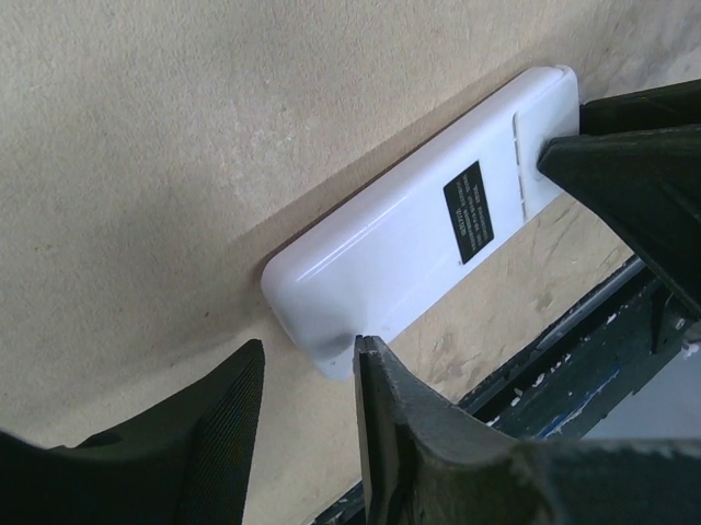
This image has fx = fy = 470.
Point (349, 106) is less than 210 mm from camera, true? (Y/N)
Y
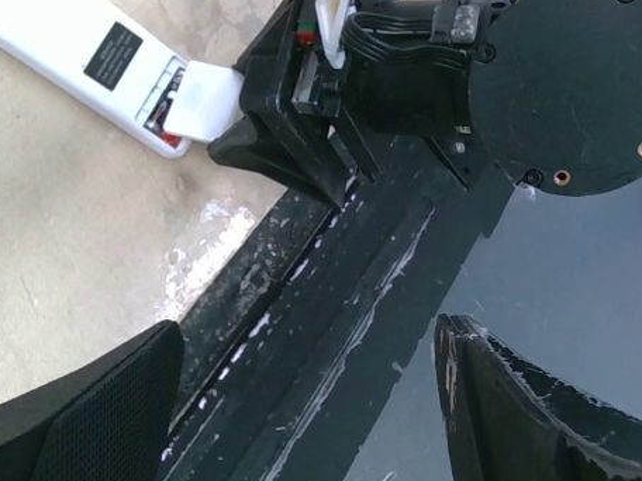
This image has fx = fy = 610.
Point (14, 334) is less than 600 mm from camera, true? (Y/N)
Y
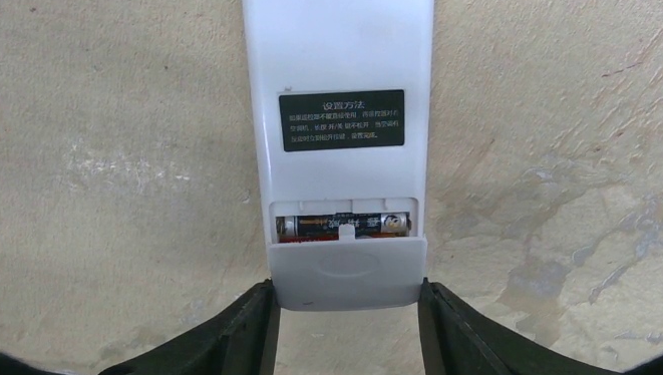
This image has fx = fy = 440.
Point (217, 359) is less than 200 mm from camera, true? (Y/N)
Y
